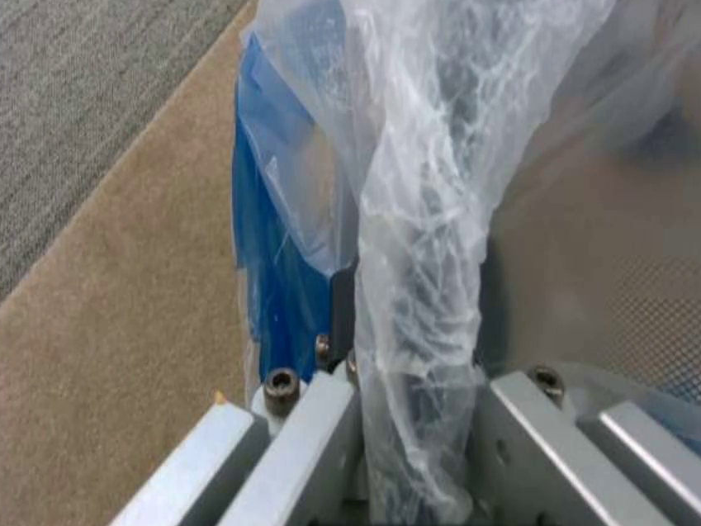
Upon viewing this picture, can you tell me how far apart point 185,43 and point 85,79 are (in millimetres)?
132

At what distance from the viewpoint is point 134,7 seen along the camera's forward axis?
0.57 meters

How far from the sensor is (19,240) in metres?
0.42

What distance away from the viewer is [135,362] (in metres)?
0.39

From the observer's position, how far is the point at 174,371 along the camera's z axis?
0.39 meters

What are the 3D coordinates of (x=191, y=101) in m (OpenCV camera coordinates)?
(-0.204, -0.156, 0.510)

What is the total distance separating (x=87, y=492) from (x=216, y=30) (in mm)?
457

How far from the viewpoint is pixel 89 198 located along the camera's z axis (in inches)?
17.47

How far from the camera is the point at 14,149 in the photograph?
463mm

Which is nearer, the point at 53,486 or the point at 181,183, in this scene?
the point at 53,486

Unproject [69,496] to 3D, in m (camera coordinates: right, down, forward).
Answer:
(-0.245, 0.153, 0.340)

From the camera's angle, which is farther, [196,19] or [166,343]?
[196,19]

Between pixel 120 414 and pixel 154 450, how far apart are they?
4.3cm

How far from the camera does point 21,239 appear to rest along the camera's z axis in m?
0.42

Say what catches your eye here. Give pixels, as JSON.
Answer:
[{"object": "crinkled liner bag", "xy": [420, 213]}]

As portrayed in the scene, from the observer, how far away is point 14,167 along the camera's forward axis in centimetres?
45.4

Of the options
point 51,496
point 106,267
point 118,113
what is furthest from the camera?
point 118,113

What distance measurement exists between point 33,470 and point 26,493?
14 mm
